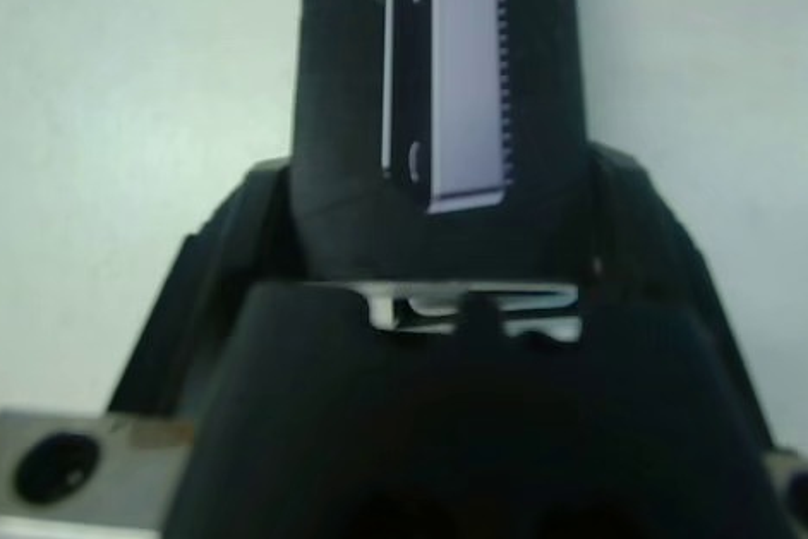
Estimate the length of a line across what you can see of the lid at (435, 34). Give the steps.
Real span ~ 5.4 cm
Edges: (302, 34), (577, 34)
Span in pixels = 577 - 302 = 275 px
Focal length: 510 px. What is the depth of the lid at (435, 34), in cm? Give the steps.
Distance from the camera = focal length * real span / span in pixels = 510 * 5.4 / 275 = 10.0 cm
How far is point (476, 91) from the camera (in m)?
0.096
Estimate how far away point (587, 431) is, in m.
0.046
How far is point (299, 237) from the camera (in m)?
0.091
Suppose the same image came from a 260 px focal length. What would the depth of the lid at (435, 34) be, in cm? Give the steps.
Distance from the camera = focal length * real span / span in pixels = 260 * 5.4 / 275 = 5.1 cm
